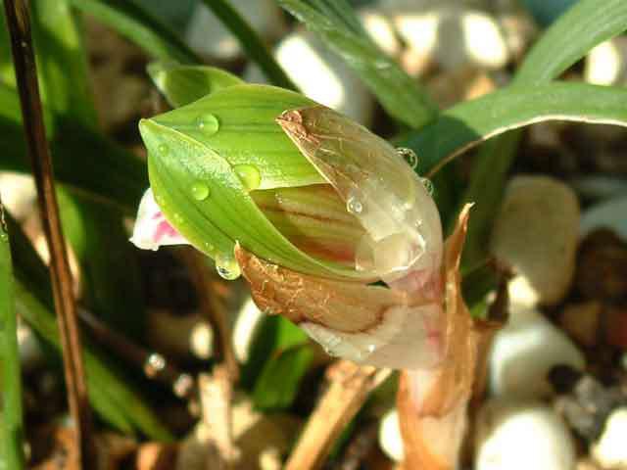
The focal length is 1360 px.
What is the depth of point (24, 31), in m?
0.17
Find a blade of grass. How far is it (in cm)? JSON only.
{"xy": [97, 363], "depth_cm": 22.0}
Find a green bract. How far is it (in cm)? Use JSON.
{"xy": [229, 171], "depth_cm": 14.8}
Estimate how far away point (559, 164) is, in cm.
28.3
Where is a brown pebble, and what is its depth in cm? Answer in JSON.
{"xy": [582, 321], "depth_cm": 25.5}
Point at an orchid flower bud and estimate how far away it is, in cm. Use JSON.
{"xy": [284, 189], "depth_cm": 15.6}
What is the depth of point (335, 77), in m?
0.28
